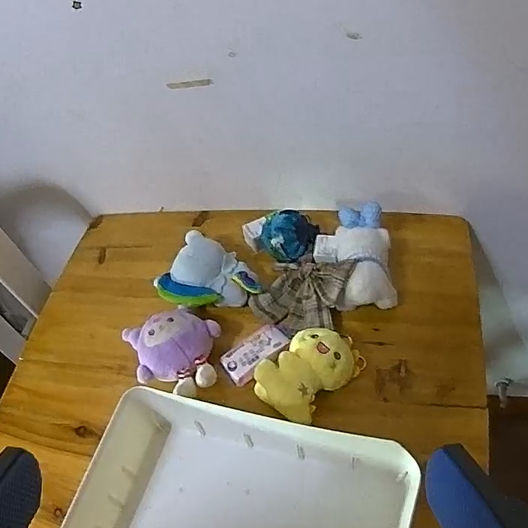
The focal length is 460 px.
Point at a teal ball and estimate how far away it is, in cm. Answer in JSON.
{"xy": [284, 234], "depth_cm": 65.3}
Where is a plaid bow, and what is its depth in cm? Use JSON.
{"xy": [303, 298], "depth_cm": 59.9}
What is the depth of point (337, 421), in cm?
49.8
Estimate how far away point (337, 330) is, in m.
0.570
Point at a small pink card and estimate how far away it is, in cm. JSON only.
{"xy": [251, 355], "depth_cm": 56.2}
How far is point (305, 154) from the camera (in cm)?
65.7
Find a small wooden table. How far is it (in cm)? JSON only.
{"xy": [438, 355], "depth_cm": 51.6}
